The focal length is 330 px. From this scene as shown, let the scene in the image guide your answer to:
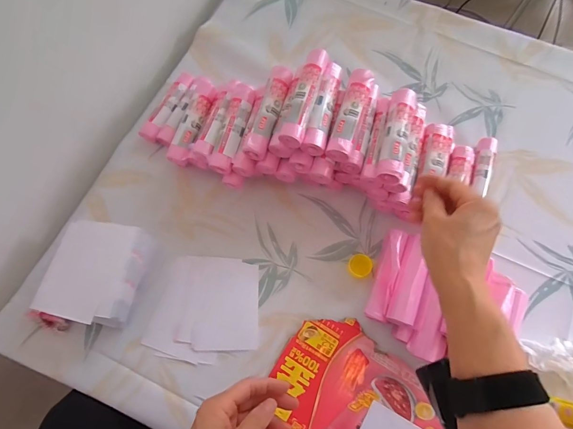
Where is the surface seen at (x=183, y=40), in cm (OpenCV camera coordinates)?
(-18.3, -31.0, 61.6)

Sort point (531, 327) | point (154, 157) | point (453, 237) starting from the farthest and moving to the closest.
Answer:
point (154, 157), point (531, 327), point (453, 237)

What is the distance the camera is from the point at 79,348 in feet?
1.399

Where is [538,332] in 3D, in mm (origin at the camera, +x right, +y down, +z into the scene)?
(326, 153, 414)

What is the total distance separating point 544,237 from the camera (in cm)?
47.0

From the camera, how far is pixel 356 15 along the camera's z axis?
0.590m

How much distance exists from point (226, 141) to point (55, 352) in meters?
0.342

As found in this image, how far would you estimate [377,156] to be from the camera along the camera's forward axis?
15.70 inches

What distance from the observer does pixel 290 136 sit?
37.8 cm

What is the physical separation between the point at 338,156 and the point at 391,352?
254 mm

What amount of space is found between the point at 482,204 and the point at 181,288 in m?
0.373

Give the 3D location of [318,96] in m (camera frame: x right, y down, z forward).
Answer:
(0.039, -0.141, 0.403)

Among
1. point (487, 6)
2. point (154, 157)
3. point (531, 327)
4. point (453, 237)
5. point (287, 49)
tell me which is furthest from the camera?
point (487, 6)

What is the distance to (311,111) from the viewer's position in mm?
396

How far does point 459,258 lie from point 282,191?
27.6 cm

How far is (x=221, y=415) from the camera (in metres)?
0.299

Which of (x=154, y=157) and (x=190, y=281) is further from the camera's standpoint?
(x=154, y=157)

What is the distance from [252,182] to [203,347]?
0.779ft

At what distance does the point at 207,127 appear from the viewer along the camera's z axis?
449 millimetres

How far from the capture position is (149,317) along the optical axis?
0.440 m

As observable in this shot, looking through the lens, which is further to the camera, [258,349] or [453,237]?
[258,349]

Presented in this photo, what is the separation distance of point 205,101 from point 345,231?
0.267m
